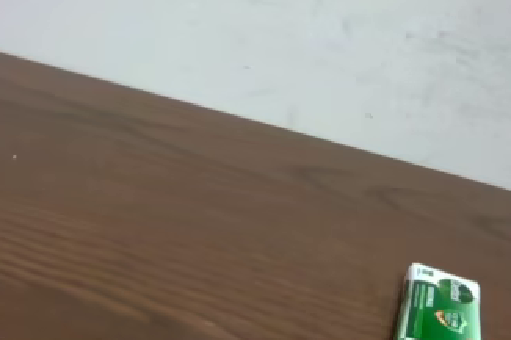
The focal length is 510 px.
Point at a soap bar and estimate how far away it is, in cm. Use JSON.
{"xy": [436, 339], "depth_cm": 33.1}
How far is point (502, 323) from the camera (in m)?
0.405
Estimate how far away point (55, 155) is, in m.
0.452
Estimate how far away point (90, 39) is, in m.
0.592
